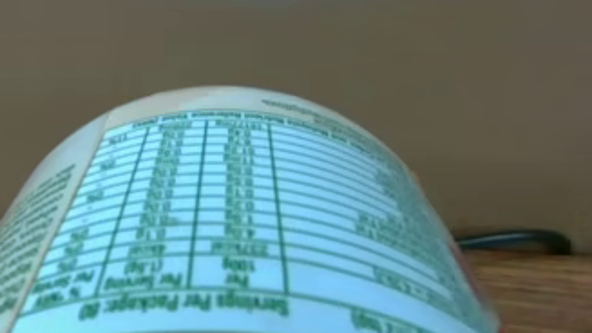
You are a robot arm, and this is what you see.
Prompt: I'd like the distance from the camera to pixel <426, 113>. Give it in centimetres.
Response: 22.0 centimetres.

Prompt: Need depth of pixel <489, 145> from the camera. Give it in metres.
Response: 0.228 metres.

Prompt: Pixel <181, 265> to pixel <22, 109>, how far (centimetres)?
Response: 20.2 centimetres.

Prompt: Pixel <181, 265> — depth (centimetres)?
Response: 6.0 centimetres.

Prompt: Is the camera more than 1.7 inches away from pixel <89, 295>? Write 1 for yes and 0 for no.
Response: 1

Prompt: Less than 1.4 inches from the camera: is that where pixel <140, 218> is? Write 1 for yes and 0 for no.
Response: 0

